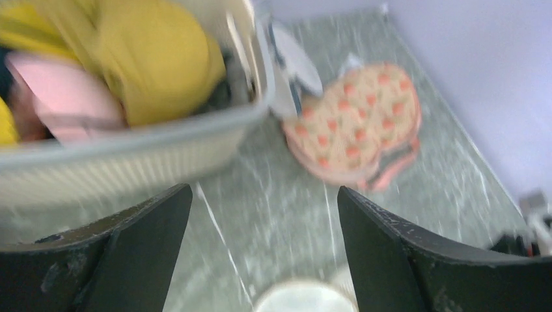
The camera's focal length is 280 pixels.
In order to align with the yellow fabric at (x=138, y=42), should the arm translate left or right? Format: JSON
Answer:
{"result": "left"}
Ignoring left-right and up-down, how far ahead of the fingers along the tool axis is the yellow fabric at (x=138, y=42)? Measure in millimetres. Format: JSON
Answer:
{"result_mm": 235}
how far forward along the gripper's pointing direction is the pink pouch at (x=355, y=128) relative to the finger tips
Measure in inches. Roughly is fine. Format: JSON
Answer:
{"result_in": 12}
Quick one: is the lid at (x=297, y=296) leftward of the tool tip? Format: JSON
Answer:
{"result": false}
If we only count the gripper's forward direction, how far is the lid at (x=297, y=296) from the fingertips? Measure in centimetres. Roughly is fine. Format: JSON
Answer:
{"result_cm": 2}
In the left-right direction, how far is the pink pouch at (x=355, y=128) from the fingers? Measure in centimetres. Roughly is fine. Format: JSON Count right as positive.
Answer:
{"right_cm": 16}
